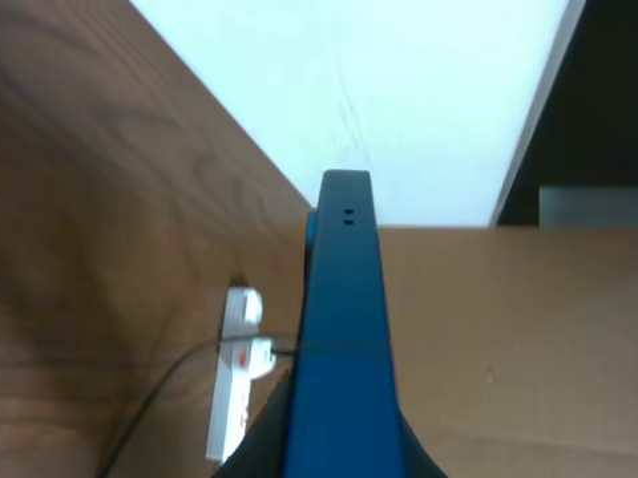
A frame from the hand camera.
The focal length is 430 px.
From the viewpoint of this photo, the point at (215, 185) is 52.5 cm away.
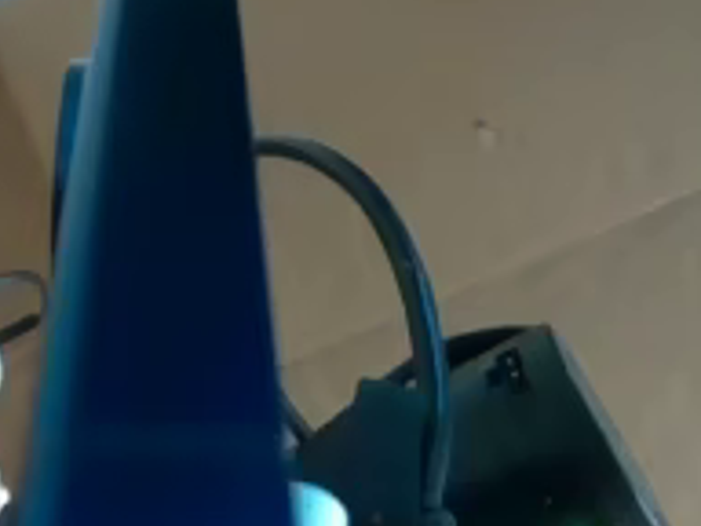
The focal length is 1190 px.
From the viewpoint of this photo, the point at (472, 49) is 97.4 cm away.
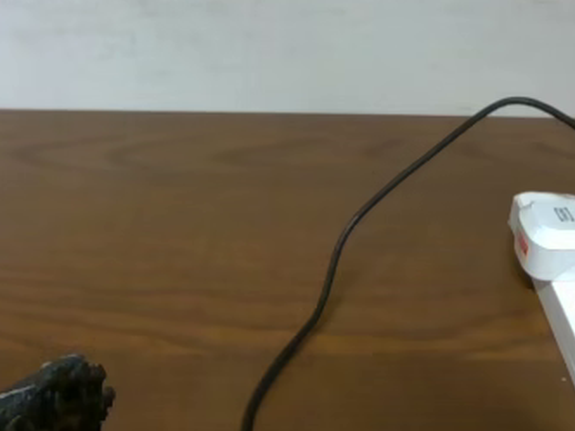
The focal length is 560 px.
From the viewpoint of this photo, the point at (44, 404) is 8.7 cm away.
